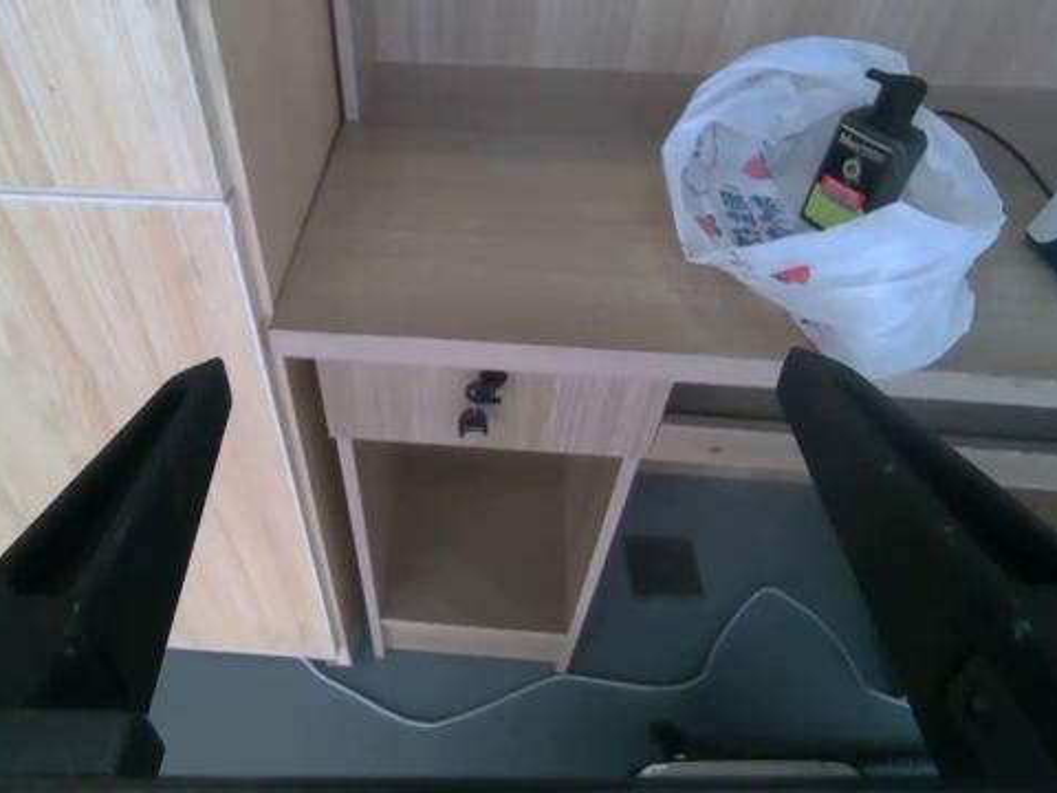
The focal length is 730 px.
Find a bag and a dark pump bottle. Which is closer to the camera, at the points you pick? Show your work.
Bag: at (866, 278), depth: about 46.6 cm
Dark pump bottle: at (877, 150), depth: about 54.2 cm
Comparison: 46.6 < 54.2
Answer: bag
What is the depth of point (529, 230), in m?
0.60
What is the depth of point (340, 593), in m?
0.85
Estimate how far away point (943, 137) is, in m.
0.57
